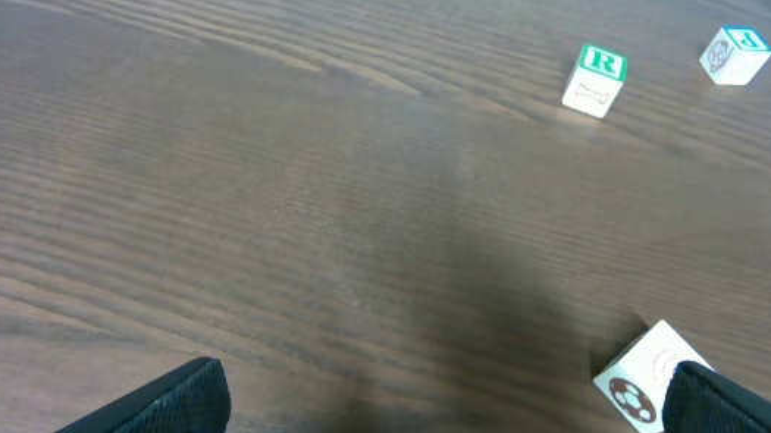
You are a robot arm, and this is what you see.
the cube at x=737, y=53 real width	4 cm
